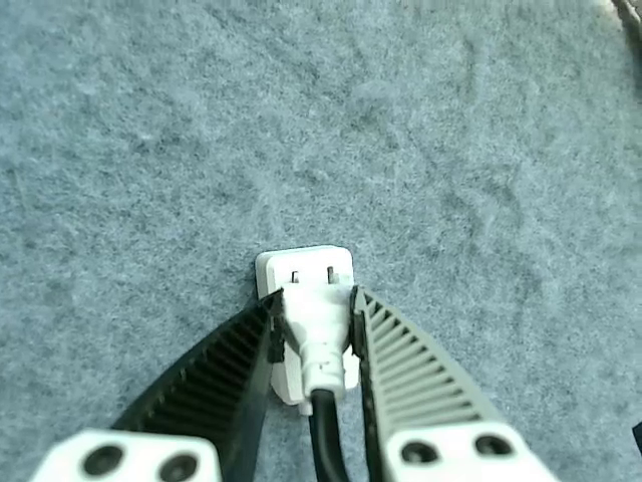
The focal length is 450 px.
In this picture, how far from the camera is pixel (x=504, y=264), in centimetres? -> 19.4 cm.
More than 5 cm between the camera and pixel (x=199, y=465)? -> Yes.
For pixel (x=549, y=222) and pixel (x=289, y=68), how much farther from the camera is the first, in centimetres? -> 4.6 cm.
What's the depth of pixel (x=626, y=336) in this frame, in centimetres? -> 22.4 cm.
